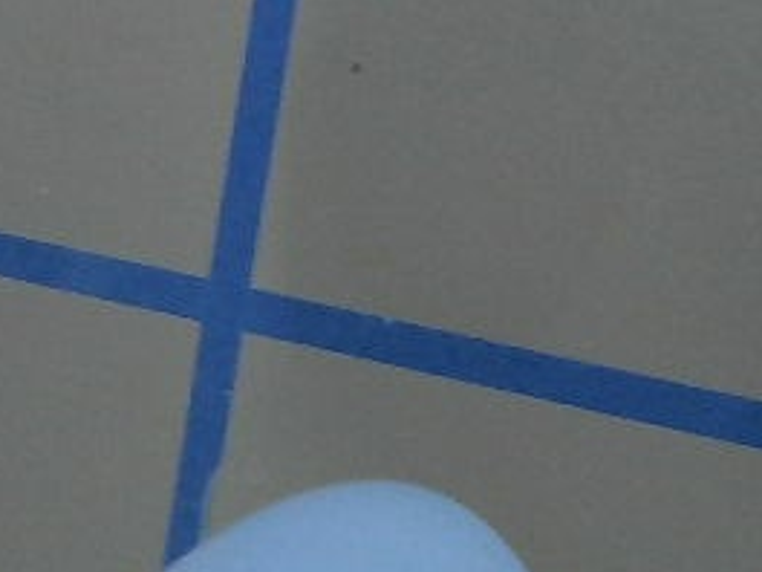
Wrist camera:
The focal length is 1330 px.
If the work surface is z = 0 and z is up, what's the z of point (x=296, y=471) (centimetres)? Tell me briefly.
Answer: Its height is 0.0 centimetres.
